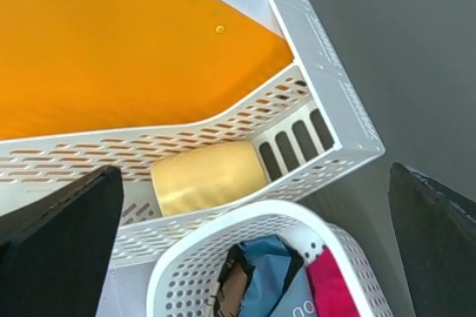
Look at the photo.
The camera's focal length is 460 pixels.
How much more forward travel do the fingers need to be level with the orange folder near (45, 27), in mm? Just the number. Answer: 189
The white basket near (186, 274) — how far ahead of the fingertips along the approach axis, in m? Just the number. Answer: 0.100
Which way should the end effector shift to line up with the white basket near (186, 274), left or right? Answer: left
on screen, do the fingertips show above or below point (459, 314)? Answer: Above.
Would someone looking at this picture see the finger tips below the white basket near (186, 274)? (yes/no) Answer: No.
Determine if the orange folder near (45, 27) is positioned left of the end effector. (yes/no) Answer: Yes.
